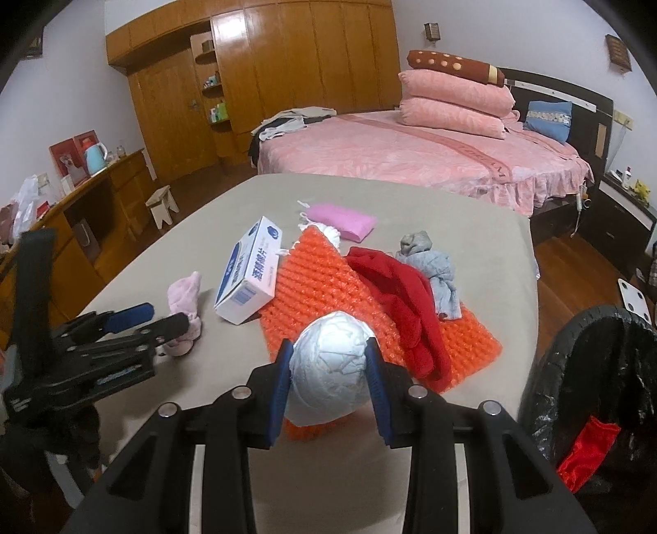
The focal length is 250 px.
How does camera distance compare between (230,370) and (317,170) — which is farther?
(317,170)

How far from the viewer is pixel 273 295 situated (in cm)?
20.6

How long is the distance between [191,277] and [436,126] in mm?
1361

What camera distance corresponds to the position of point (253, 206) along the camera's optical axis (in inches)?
16.69

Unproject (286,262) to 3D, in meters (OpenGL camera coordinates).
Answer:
(-0.037, 0.016, -0.219)

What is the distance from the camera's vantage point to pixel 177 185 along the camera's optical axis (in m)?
2.713

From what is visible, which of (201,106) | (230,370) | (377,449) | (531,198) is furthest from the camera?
(201,106)

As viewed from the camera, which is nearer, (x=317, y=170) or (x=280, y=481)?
(x=280, y=481)

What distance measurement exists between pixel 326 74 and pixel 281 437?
3.454m

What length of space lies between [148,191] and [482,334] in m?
2.488

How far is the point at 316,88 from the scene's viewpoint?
245.3 centimetres

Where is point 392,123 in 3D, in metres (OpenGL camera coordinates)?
(0.381, 0.948, -1.272)

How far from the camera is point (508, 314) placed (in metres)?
0.192

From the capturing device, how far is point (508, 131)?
1.201 metres

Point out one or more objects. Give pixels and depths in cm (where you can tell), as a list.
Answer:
- pink bed (411, 156): 70.8 cm
- grey table (472, 230): 29.5 cm
- red cloth (403, 304): 16.5 cm
- black bag (596, 390)
- wooden wardrobe (267, 74): 215.5 cm
- small stool (162, 206): 163.7 cm

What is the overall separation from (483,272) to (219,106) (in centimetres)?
332.5

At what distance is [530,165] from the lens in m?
0.712

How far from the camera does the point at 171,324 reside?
16.5cm
